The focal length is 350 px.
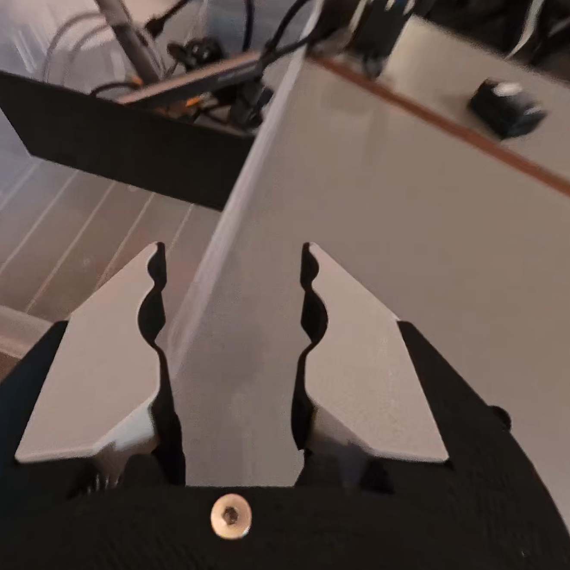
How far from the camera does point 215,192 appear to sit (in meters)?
0.250

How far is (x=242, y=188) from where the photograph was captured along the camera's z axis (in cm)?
16.8

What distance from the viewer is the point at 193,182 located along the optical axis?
24.6 centimetres

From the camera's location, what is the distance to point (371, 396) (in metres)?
0.076

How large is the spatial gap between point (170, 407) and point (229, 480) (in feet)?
0.448

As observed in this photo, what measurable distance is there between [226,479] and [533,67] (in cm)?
236.1

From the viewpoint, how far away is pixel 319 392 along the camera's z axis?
0.076 m

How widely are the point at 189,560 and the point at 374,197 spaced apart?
0.981 feet

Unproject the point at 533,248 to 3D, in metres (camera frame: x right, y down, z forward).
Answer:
(0.194, -0.030, 0.311)

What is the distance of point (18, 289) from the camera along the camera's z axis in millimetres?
212

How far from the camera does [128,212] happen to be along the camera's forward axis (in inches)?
10.11

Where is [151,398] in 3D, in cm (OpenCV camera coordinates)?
(-2.8, 2.3, 6.9)

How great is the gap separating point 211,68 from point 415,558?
0.241 m

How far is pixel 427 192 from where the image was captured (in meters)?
0.323

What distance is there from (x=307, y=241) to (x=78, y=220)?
0.178 m

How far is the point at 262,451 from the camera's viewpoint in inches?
7.89

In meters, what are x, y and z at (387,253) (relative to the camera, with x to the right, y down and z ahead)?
(0.076, -0.026, 0.284)

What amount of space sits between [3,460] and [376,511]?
2.45 inches
